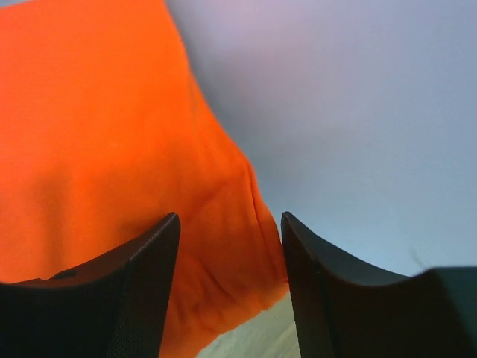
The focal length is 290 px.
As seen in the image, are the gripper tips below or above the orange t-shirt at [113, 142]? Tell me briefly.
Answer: In the image, the gripper tips are below the orange t-shirt at [113, 142].
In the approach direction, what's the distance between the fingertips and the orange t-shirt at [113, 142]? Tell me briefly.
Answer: 36 millimetres in the pointing direction.
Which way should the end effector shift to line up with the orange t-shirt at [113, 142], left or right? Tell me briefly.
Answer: My answer: left.
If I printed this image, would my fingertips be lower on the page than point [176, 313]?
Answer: No.
